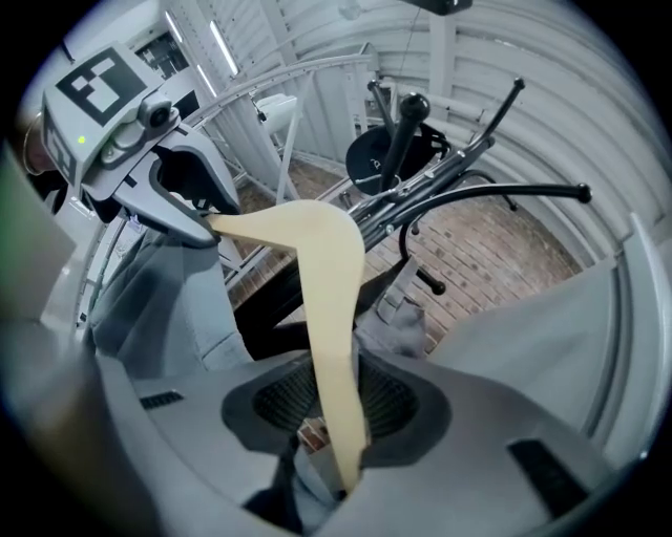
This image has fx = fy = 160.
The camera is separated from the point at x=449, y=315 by 54.5 cm.
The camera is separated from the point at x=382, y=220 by 17.5 cm.
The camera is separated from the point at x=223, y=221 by 12.9 cm.
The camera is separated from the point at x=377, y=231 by 17.5 cm.
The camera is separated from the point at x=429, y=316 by 56.3 cm.
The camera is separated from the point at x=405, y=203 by 17.3 cm.
